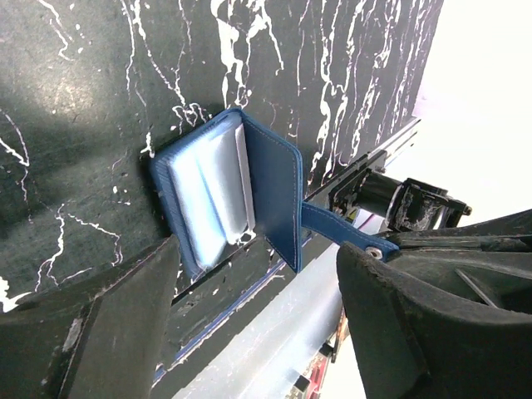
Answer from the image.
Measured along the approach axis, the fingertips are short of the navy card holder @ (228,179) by 0.077 meters.
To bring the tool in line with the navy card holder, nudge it left.
